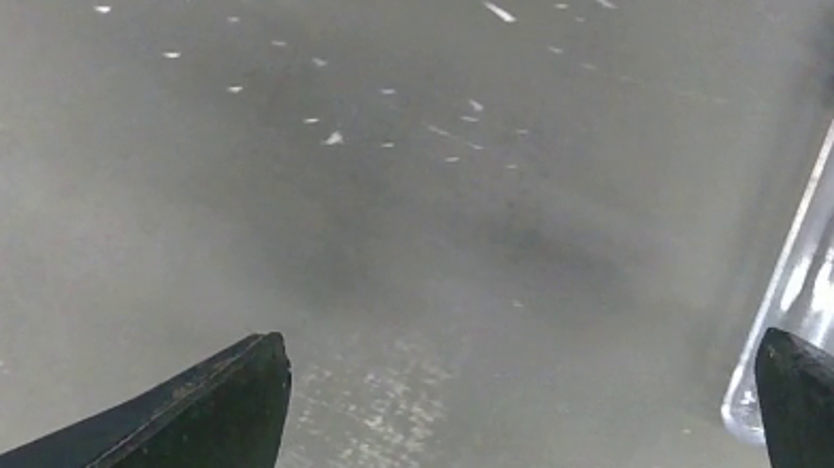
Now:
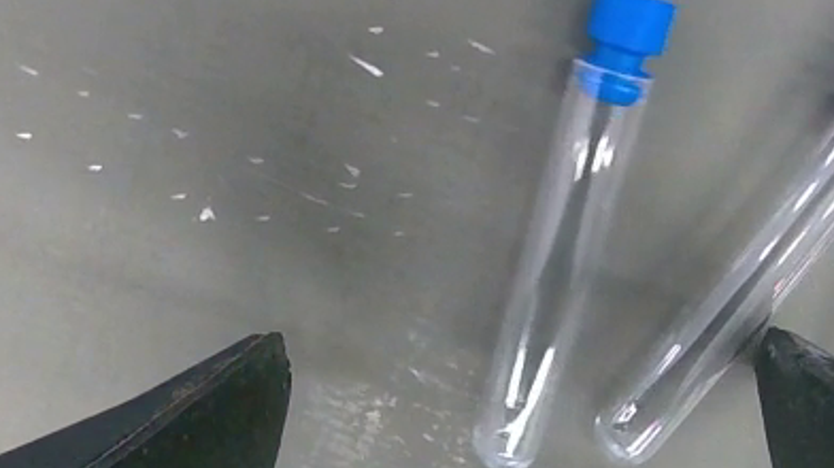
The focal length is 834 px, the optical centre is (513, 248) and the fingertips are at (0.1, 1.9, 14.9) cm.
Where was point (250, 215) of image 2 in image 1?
[376, 141]
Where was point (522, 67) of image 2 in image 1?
[641, 23]
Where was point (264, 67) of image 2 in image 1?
[405, 6]
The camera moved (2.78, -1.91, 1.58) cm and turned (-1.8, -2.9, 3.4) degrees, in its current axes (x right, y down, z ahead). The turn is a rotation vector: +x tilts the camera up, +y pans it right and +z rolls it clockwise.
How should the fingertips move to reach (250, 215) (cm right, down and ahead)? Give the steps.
Match in image 1: (376, 141)
Lens distortion: small
Corrected for the turn = (376, 141) rotated by (1.8, 2.9, -3.4) degrees = (412, 122)
Shift in x = 412 - 250 = 162 px
Pixels from centre = 412 - 513 = -101 px
Depth = (focal length × move right - pixels from centre × move ahead) / shift = (834 × 2.78 - (-101) × 1.58) / 162 = (2318.52 - (-159.58)) / 162 = 2478.1 / 162 = 15.3 cm
Right of the camera = (x - centre x) × depth / focal length = (250 - 513) × 15.3 / 834 = -4.8 cm
Down from the camera = (y - centre y) × depth / focal length = (215 - 248) × 15.3 / 834 = -0.6 cm
Offset = (right, down, depth) - fingertips = (-4.8, -0.6, 15.3) - (0.1, 1.9, 14.9) = (-4.9, -2.5, 0.4) cm
Is that point where the fingertips would close? no
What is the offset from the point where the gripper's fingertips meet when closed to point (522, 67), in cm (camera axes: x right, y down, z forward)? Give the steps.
Match in image 1: (641, 23)
Lens distortion: small
Corrected for the turn = (641, 23) rotated by (1.8, 2.9, -3.4) degrees = (671, -16)
Shift in x = 671 - 522 = 149 px
Pixels from centre = 671 - 513 = 158 px
Depth = (focal length × move right - pixels from centre × move ahead) / shift = (834 × 2.78 - 158 × 1.58) / 149 = (2318.52 - 249.64) / 149 = 2068.88 / 149 = 13.9 cm
Right of the camera = (x - centre x) × depth / focal length = (522 - 513) × 13.9 / 834 = 0.2 cm
Down from the camera = (y - centre y) × depth / focal length = (67 - 248) × 13.9 / 834 = -3.0 cm
Offset = (right, down, depth) - fingertips = (0.2, -3.0, 13.9) - (0.1, 1.9, 14.9) = (0.1, -4.9, -1.0) cm
Is that point where the fingertips would close? no
